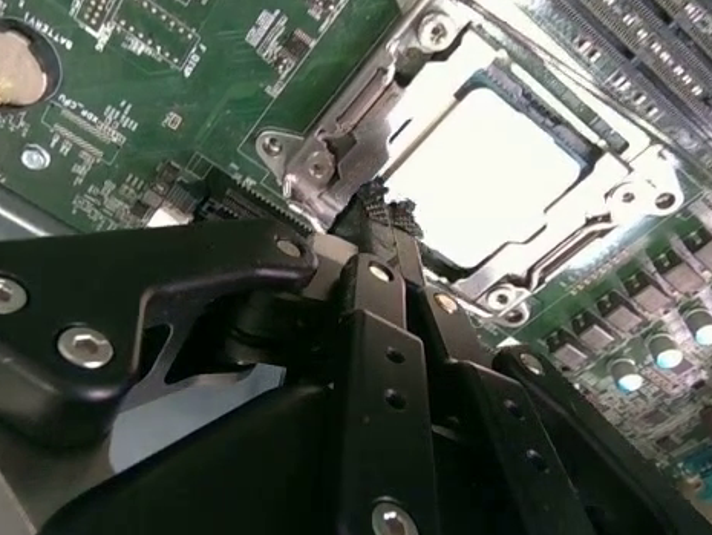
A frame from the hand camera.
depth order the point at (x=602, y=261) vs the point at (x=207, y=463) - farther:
the point at (x=602, y=261)
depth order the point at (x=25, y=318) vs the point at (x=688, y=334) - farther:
the point at (x=688, y=334)
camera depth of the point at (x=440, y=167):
0.159 meters
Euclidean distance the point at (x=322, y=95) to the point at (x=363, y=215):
0.035 meters
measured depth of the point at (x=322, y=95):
0.157 meters
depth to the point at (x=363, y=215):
0.147 meters
